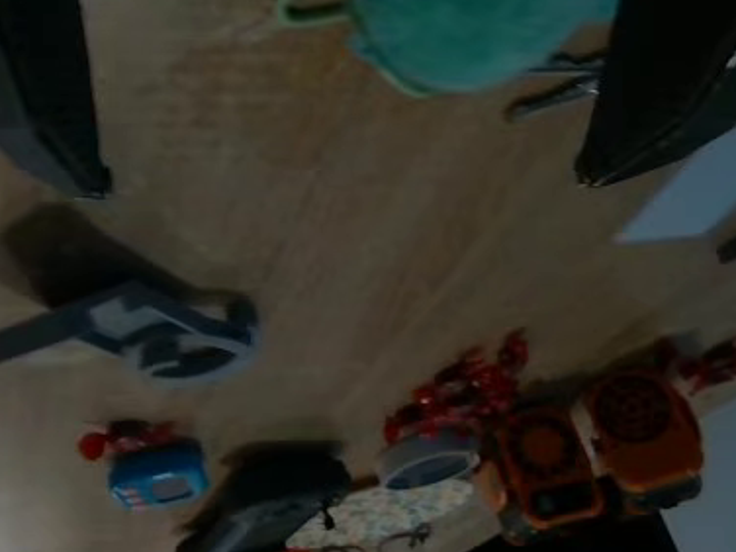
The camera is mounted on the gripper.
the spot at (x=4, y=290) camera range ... 0.306 metres
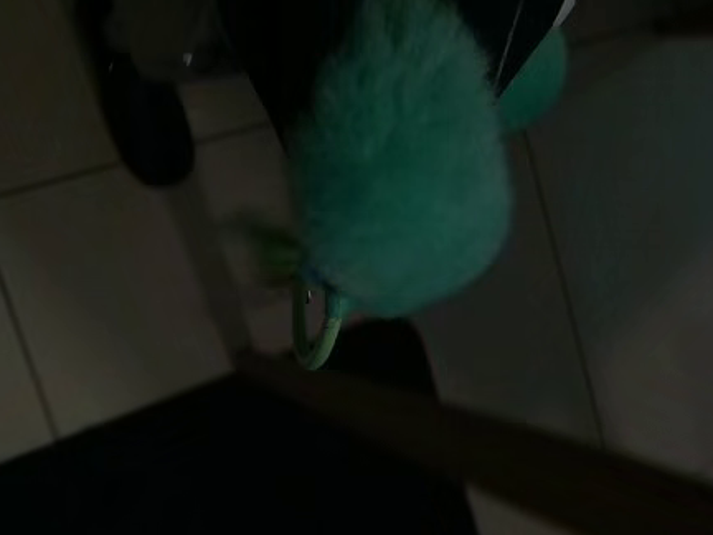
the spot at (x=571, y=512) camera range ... 0.334 metres
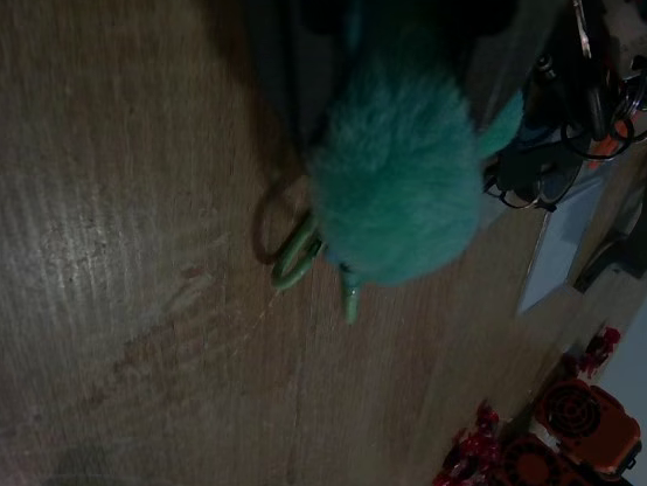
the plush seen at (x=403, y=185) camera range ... 0.077 metres
